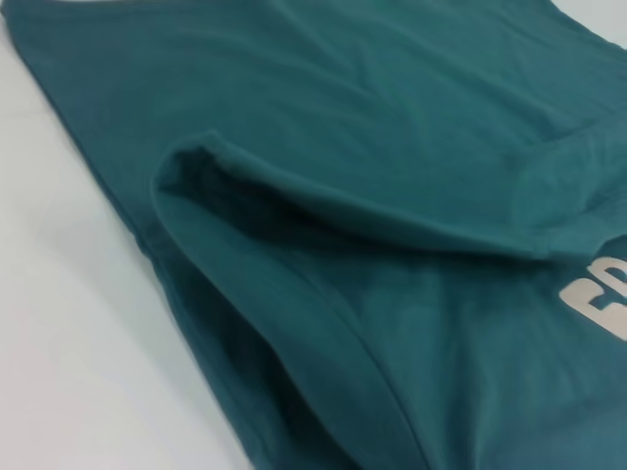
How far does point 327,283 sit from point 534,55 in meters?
0.338

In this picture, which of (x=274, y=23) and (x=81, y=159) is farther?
(x=274, y=23)

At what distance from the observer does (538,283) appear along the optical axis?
12.44 inches

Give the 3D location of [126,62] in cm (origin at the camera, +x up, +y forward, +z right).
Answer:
(10.9, 37.1, -11.1)

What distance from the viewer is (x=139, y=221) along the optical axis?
0.911 feet

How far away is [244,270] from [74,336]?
7.6 centimetres

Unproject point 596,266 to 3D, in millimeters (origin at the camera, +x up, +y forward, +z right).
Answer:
(-15, 335, 160)

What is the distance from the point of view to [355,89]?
40.6cm

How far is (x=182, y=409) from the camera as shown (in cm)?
21.9

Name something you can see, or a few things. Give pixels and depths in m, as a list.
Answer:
- blue shirt [392, 147]: 0.373 m

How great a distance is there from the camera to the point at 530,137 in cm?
41.2

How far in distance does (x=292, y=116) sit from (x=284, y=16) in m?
0.123

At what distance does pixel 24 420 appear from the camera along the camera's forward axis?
20.4cm

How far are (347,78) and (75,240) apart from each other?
0.744 feet

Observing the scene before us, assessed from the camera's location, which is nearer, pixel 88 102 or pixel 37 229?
pixel 37 229

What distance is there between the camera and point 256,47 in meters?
0.417

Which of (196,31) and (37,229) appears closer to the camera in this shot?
(37,229)

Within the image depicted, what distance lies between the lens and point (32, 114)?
12.51 inches
